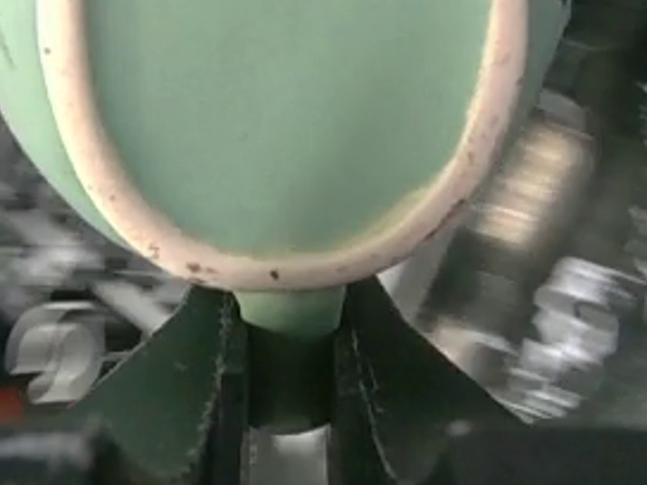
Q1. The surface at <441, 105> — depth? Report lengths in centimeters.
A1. The depth of the surface at <441, 105> is 8.9 centimeters.

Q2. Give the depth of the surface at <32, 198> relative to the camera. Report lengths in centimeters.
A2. The distance from the camera to the surface at <32, 198> is 56.1 centimeters.

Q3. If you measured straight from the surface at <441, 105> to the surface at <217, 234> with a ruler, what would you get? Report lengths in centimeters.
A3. In the real scene, the surface at <441, 105> and the surface at <217, 234> are separated by 2.5 centimeters, point to point.

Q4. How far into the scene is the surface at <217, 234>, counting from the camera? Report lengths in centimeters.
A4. The surface at <217, 234> has a depth from the camera of 9.3 centimeters.

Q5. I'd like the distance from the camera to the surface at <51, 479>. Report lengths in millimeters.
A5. The surface at <51, 479> sits 41 millimeters from the camera.

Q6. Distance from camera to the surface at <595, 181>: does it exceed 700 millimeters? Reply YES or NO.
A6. NO.

